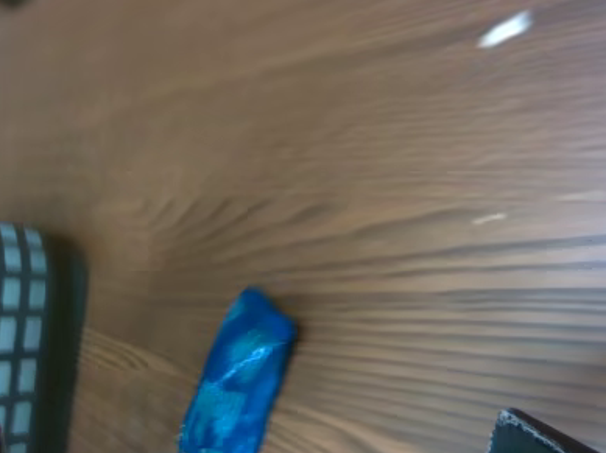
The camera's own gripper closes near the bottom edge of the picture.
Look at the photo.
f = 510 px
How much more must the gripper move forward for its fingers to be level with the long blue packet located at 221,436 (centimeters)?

Still 15.8 centimeters.

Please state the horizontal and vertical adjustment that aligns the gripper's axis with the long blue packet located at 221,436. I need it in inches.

It's 0.5 inches to the left and 6.2 inches down in the gripper's frame.

